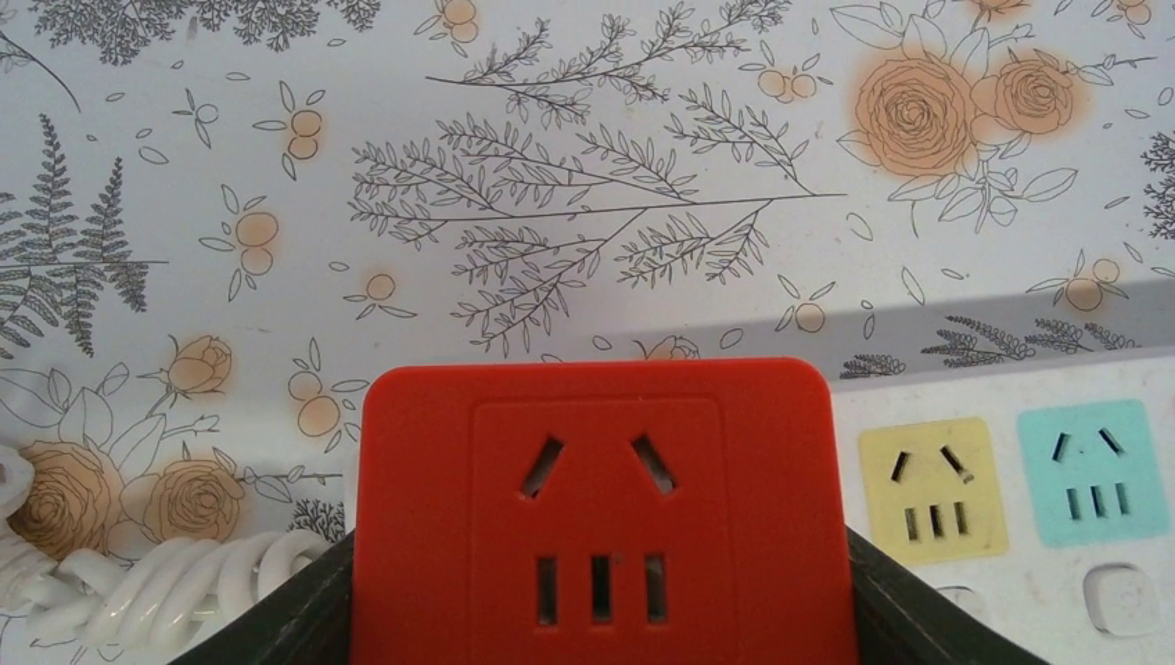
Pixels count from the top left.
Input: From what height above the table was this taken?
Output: It's 180mm up.
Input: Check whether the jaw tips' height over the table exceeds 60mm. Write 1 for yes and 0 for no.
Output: 1.
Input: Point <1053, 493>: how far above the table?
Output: Its height is 30mm.
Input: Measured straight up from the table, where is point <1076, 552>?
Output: Its height is 30mm.
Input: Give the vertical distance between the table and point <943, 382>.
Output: It's 30mm up.
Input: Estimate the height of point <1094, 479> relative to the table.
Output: It's 30mm up.
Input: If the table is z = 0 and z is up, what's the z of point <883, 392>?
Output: Its height is 31mm.
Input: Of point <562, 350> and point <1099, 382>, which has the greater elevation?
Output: Point <1099, 382> is higher.
